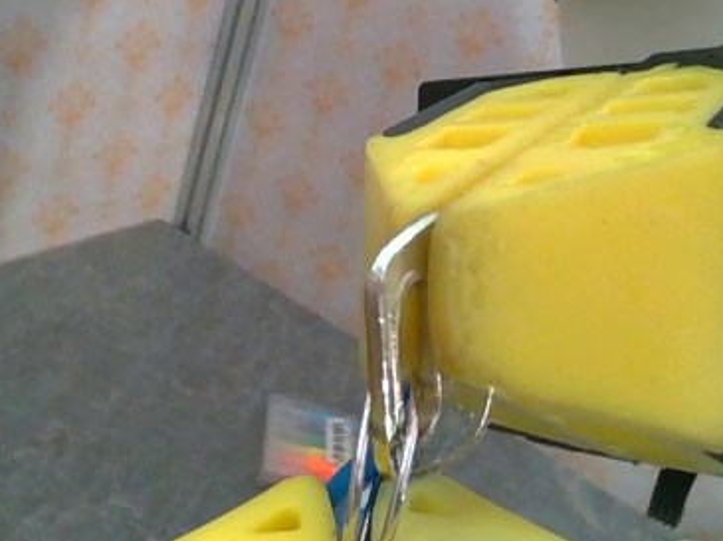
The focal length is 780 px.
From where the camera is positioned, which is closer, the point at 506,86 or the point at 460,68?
the point at 506,86

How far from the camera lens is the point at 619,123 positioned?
0.088m

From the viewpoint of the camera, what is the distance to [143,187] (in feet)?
3.002

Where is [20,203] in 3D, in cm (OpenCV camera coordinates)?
(-33.9, -6.7, 76.8)

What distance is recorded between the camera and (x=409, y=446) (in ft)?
0.235

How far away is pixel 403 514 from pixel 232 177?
91.3 cm

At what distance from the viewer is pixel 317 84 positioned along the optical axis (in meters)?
0.875

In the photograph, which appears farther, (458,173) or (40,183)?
(40,183)

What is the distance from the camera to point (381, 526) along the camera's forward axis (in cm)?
7.6

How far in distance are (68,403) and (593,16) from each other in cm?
58.1

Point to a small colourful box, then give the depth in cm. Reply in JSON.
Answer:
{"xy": [302, 438], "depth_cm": 66.1}

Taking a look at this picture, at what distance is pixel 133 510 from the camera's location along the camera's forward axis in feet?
1.848

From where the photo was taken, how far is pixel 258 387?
73.3cm

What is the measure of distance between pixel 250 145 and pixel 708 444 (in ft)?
2.945

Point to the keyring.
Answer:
[424,423]

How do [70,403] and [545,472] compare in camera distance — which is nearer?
[70,403]

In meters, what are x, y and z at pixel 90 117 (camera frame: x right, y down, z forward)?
(-0.279, -0.157, 0.790)

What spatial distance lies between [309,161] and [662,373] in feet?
2.784

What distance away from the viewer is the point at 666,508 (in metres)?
0.182
